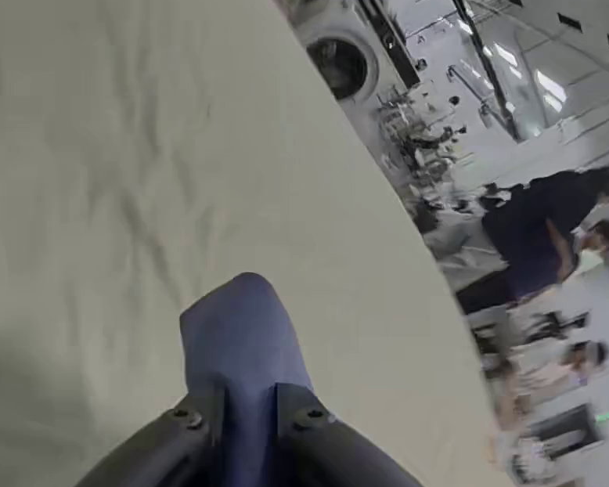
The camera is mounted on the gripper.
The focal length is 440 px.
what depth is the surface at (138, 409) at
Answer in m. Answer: Its depth is about 0.199 meters.
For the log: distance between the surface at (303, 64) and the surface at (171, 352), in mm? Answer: They're about 811 millimeters apart.
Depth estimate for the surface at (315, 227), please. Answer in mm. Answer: The depth is 523 millimeters.
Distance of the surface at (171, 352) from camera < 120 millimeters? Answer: Nope
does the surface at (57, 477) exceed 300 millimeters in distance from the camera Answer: Nope
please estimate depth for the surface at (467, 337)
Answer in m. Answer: Maybe 1.382 meters.
